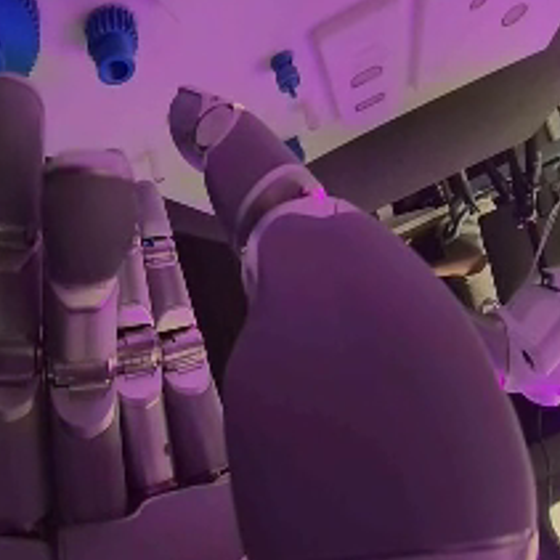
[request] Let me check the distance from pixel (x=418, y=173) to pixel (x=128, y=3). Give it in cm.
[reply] 52.6
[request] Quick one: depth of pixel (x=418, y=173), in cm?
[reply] 55.8
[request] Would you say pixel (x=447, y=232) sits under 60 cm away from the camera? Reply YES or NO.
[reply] NO
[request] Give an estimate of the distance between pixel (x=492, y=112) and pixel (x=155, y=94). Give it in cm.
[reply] 41.9
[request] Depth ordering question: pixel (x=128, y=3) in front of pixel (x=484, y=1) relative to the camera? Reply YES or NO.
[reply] YES
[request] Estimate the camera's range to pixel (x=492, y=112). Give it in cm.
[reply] 40.1
